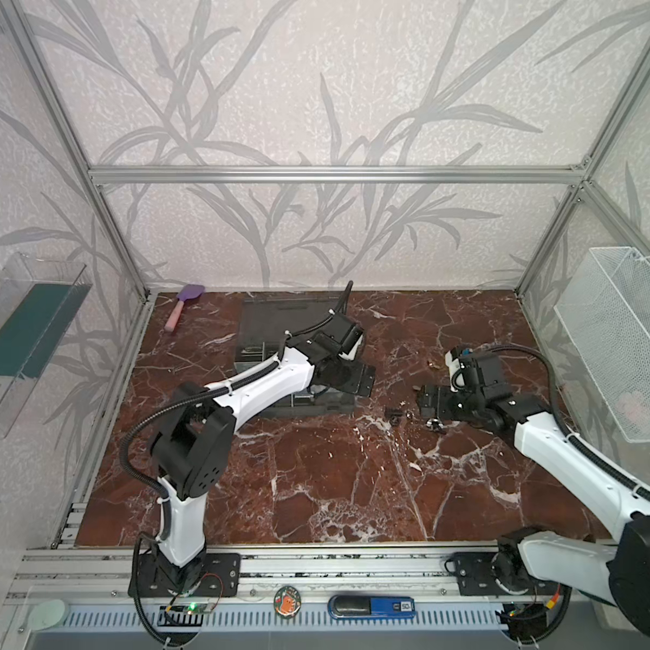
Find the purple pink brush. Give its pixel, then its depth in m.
(191, 290), 1.255 m
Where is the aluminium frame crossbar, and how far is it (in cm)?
(541, 175), 96.5 cm
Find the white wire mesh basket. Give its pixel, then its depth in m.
(648, 384), 0.787 m
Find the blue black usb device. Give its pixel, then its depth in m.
(345, 605), 0.673 m
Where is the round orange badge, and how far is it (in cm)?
(288, 599), 72.2 cm
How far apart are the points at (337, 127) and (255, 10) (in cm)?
26.7
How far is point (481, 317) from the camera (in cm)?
117.9
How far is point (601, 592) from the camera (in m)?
0.494
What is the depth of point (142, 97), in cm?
84.7
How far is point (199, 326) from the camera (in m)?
1.157
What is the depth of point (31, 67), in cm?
76.9
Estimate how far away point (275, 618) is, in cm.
71.5
